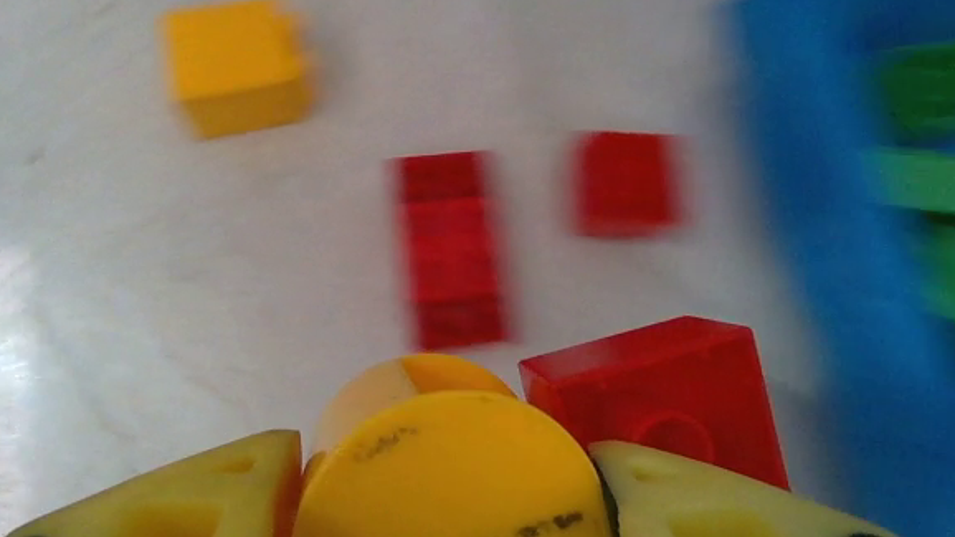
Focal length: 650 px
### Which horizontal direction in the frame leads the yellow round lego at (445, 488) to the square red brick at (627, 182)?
right

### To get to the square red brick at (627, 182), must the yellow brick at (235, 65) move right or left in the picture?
right

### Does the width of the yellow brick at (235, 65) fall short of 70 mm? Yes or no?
yes

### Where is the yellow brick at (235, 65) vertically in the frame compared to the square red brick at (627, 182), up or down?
up

